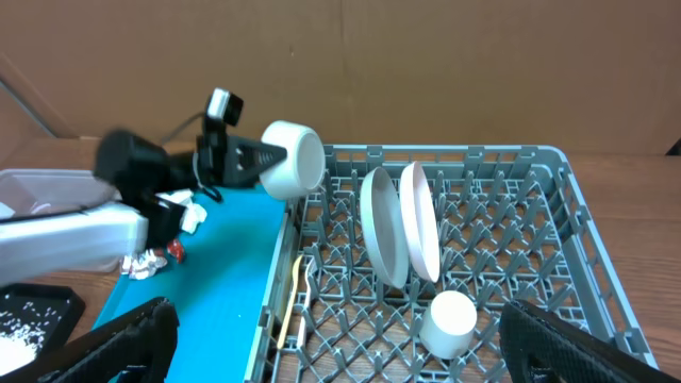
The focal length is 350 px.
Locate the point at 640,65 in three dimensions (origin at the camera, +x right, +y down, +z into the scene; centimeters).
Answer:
(50.8, -20.9, 57.4)

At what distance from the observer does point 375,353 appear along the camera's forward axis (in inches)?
20.37

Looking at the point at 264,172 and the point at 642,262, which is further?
the point at 642,262

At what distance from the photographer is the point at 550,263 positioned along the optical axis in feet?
1.814

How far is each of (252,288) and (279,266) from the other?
107 millimetres

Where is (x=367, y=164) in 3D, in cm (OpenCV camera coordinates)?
(6.0, -5.1, 68.9)

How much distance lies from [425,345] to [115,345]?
48.5 centimetres

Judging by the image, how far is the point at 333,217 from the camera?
0.682 metres

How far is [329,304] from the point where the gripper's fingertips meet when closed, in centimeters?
49.4

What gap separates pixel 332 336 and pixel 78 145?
86.9 cm

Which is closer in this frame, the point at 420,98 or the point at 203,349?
the point at 203,349

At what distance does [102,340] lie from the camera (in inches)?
2.66

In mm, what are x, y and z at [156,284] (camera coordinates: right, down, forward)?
(-332, 174, 632)

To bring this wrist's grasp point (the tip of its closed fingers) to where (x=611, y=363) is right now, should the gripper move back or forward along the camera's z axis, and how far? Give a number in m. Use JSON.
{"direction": "back", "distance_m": 0.035}

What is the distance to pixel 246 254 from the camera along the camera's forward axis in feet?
2.146

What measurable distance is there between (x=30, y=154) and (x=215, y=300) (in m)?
0.747

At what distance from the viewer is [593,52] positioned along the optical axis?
56.9 cm

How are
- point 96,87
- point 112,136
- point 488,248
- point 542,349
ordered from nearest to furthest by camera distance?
point 542,349 → point 112,136 → point 488,248 → point 96,87

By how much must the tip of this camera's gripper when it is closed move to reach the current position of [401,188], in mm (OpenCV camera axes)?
(88, -36, 375)

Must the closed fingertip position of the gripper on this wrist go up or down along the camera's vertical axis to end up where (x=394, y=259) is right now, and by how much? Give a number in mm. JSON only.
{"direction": "down", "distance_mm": 72}

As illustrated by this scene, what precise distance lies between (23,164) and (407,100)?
991mm

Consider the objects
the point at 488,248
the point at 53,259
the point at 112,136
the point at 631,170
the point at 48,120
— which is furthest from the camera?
the point at 48,120

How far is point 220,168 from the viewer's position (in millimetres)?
434

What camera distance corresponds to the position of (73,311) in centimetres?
59.3

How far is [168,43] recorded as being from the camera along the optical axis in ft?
2.234

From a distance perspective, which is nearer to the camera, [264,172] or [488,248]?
[264,172]

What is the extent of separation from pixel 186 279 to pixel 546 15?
75.4 cm
